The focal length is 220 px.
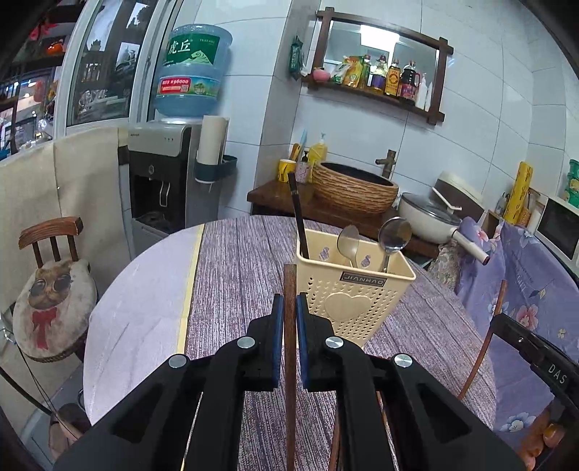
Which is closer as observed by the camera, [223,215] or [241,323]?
[241,323]

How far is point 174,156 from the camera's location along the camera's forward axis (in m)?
0.62

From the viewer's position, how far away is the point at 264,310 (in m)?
0.34

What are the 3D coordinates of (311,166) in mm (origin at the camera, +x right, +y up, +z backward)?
(107, 385, -1059)

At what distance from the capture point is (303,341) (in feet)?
0.27

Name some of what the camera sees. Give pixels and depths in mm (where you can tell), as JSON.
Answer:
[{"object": "water dispenser", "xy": [163, 174]}, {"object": "dark-handled utensil", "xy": [299, 217]}, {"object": "brown wooden chopstick", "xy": [290, 290], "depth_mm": 127}, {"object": "cream perforated utensil holder", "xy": [353, 295], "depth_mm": 239}, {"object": "purple-striped round table", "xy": [239, 261], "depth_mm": 445}, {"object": "cushion", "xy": [51, 290]}]

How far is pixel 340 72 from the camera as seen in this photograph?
32.97 inches

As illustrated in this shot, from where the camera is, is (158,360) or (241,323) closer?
(158,360)

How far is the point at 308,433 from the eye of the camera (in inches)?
7.20

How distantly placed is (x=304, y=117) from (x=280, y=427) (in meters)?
1.26

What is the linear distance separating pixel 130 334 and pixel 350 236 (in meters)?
0.33

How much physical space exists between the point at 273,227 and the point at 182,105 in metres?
0.56

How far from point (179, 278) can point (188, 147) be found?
0.48m

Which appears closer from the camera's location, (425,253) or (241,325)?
(241,325)

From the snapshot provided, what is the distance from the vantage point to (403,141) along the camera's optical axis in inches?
38.42

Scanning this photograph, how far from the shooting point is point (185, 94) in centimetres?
57.5

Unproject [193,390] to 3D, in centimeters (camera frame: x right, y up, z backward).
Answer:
(-3.6, -5.4, -6.3)

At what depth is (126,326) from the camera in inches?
9.58
